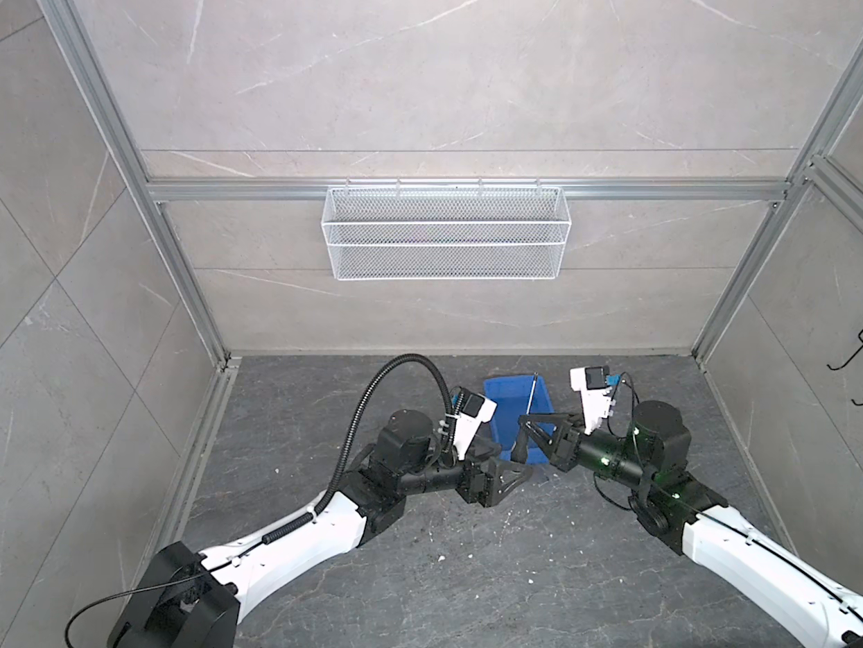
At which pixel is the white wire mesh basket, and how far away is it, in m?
(520, 236), 0.905 m
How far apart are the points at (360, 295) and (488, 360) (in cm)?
33.9
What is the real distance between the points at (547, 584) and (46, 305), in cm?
89.1
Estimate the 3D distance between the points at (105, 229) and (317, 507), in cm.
65.7
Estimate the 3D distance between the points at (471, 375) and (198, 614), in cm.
85.6
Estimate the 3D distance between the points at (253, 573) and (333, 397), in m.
0.709
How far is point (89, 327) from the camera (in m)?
0.812
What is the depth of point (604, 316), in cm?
119.3
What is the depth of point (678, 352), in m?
1.275
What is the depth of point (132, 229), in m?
0.919
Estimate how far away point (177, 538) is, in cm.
95.3
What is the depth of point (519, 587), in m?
0.876
